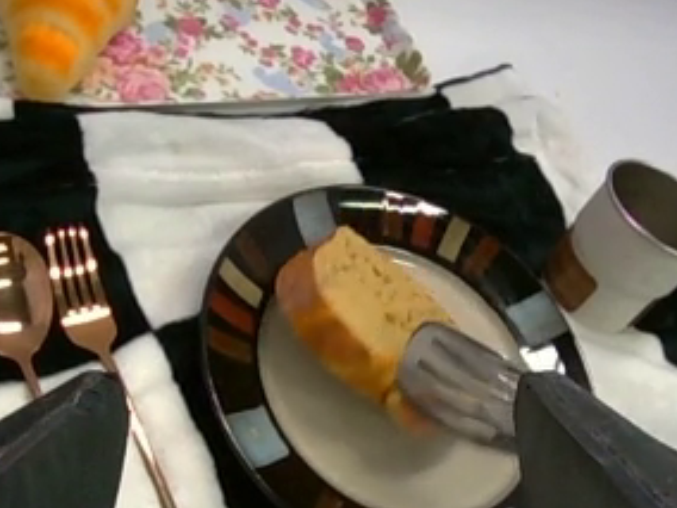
Which one is closer to the lens, the spot at (623, 506) or the spot at (22, 339), in this image?

spot at (623, 506)

Camera distance of the spot at (339, 160)? Report lengths in millimetres. Just the number.

533

Verify: the spot at (439, 72) has smaller depth from the camera than the spot at (406, 354).

no

